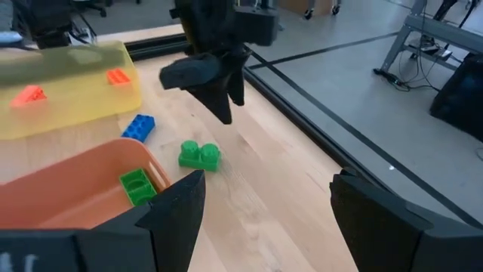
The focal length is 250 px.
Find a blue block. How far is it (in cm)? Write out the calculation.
Location: (141, 125)
Opposite edges: (131, 122), (148, 134)
Apparent size = sqrt((148 - 131)**2 + (134 - 122)**2) = 21 px
Real size ~ 3.5 cm
Depth = focal length * real size / apparent size = 250 * 3.5 / 21 = 41.7 cm
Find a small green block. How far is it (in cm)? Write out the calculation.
Location: (197, 158)
Opposite edges: (180, 152), (219, 158)
Apparent size = sqrt((219 - 180)**2 + (158 - 152)**2) = 39 px
Real size ~ 6.1 cm
Depth = focal length * real size / apparent size = 250 * 6.1 / 39 = 39.1 cm
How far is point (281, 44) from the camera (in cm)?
273.3
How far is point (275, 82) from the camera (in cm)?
216.9
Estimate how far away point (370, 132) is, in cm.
179.2
